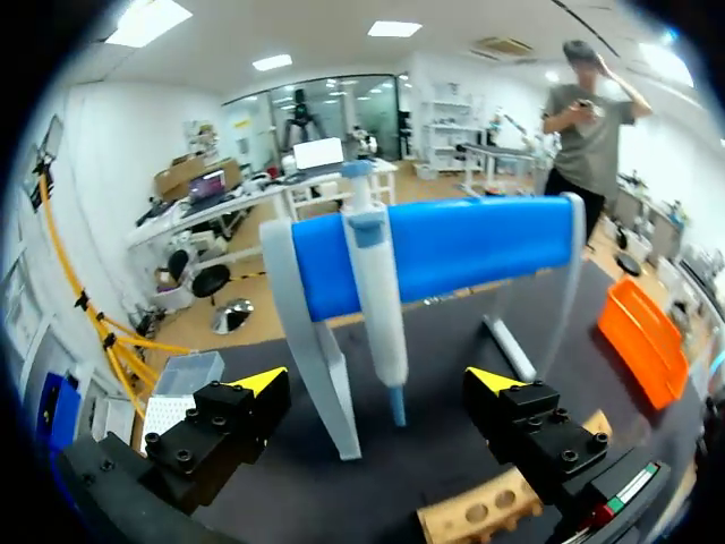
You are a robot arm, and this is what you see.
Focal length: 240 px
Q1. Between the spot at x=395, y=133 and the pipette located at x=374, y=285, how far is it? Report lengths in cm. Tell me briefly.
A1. Looks like 589 centimetres.

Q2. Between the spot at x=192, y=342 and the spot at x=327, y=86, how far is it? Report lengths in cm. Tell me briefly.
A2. Looks like 535 centimetres.

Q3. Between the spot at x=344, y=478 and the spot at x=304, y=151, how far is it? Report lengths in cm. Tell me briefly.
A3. Looks like 190 centimetres.

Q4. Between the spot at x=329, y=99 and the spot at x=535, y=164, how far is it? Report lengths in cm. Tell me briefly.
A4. Looks like 441 centimetres.

